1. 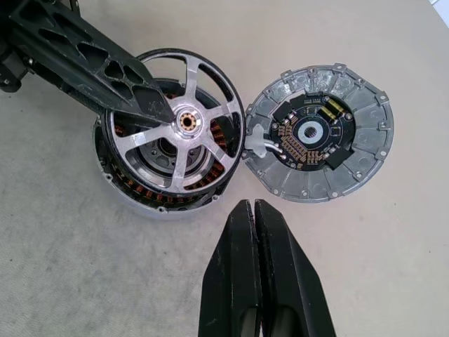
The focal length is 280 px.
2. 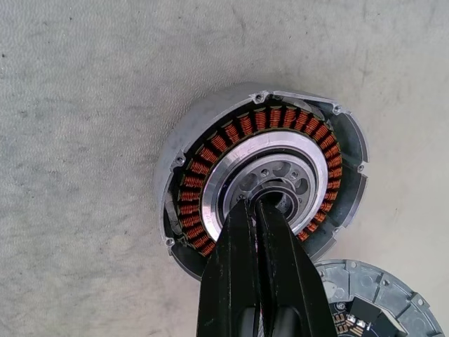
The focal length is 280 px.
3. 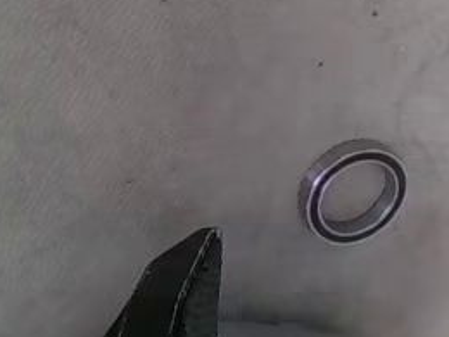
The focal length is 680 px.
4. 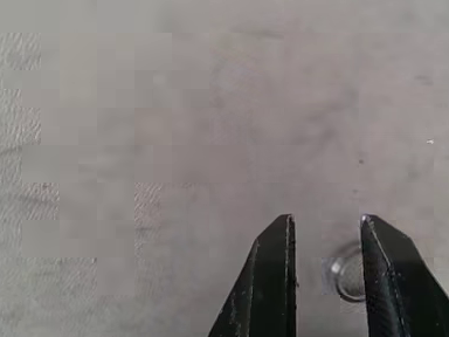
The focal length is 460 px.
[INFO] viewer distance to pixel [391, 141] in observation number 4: 11.8 centimetres
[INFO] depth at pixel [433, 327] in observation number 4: 6.6 centimetres
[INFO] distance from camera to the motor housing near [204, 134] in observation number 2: 8.9 centimetres
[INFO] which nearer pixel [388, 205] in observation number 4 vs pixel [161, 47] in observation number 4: pixel [161, 47] in observation number 4
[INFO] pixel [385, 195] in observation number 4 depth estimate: 12.2 centimetres
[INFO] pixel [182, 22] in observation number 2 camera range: 10.2 centimetres
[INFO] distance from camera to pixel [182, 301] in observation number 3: 8.5 centimetres
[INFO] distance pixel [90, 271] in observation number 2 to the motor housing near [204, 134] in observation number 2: 8.6 centimetres
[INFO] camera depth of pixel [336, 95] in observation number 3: 10.5 centimetres
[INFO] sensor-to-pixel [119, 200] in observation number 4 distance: 11.2 centimetres
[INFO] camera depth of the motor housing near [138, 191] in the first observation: 14.9 centimetres
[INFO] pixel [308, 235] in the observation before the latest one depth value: 11.7 centimetres
